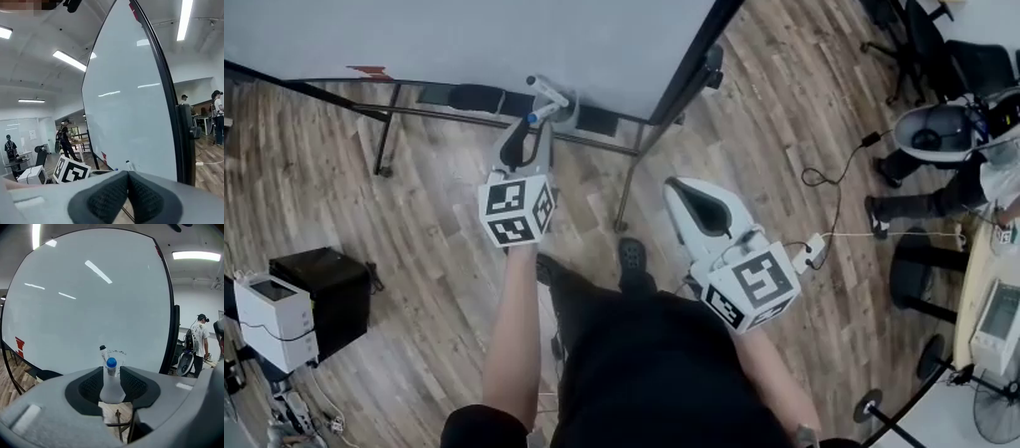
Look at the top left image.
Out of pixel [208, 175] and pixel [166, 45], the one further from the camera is pixel [166, 45].
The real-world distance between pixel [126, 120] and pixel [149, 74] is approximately 18.2 cm.
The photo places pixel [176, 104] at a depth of 16.1 cm.
